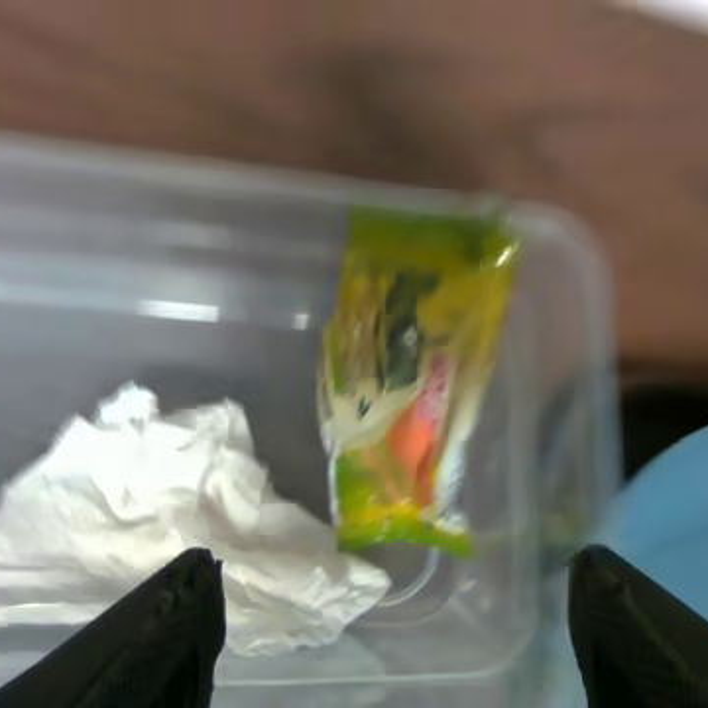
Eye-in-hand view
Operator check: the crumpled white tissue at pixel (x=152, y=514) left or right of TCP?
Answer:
left
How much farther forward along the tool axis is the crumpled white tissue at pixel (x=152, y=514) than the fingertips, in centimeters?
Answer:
approx. 9.1 cm
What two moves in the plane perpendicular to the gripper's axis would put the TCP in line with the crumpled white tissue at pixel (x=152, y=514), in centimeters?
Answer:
7.6 cm to the left / 6.4 cm down
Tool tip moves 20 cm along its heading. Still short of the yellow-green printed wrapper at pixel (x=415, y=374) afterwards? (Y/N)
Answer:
N
